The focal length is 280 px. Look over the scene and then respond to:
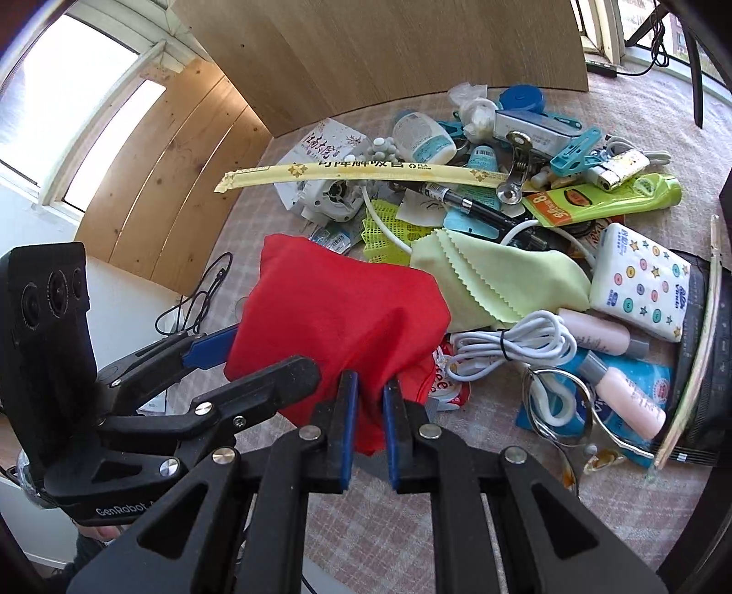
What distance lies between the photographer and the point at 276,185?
32.2cm

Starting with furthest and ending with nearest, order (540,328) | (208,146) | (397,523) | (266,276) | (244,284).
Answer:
(208,146), (244,284), (397,523), (266,276), (540,328)

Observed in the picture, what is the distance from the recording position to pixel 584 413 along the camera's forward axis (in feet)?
0.39

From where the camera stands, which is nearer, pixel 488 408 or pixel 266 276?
pixel 266 276

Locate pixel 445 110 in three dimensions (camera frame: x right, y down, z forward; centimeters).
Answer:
(9.4, -23.1, 26.8)

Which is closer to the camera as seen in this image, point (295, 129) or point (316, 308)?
point (316, 308)

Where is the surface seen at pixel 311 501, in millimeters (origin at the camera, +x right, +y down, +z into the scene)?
(-49, 177, 204)

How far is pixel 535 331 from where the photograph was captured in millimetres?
121

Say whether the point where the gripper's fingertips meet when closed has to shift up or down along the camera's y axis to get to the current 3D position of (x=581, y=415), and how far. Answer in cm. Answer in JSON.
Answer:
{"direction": "down", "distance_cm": 2.9}

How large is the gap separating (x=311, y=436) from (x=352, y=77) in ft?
1.41

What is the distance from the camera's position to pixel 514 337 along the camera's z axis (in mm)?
132

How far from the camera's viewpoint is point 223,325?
1.149 ft

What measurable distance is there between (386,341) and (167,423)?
3.62 inches

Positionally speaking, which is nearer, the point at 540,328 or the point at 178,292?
the point at 540,328

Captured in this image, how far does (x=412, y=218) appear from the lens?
19.7 centimetres

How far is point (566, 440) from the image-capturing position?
117 mm

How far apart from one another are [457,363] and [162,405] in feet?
1.68

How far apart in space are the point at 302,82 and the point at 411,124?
26.0cm

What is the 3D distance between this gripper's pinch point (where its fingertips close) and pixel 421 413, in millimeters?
43

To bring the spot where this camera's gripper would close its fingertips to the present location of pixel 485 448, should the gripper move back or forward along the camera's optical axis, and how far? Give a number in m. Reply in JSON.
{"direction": "forward", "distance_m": 0.026}

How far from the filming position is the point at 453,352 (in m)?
0.18

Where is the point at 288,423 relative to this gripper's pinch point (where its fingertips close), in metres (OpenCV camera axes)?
(-0.075, 0.076, 0.112)

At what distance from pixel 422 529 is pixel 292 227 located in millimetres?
341

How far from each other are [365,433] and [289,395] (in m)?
0.04

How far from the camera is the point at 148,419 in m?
0.07

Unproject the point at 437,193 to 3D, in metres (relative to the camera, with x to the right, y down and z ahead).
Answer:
(0.048, -0.076, 0.178)

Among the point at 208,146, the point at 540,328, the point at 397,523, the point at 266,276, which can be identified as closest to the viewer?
the point at 540,328
